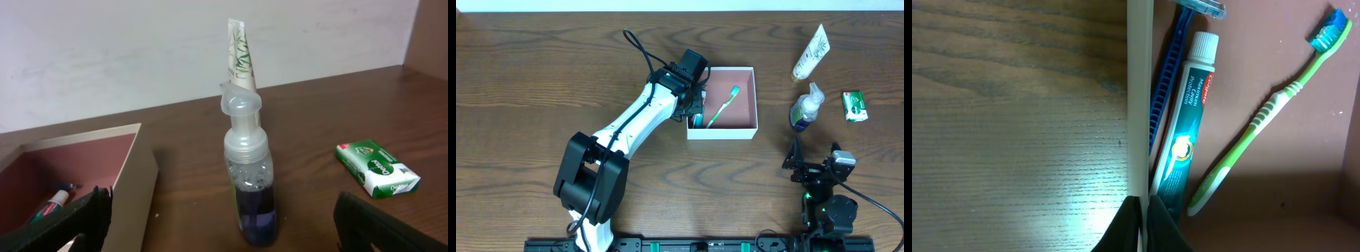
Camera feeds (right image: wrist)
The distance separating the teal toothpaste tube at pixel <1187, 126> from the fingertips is 7.1 cm.
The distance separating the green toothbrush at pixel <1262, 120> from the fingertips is 12.7 cm.
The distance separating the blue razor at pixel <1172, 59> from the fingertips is 9.7 cm.
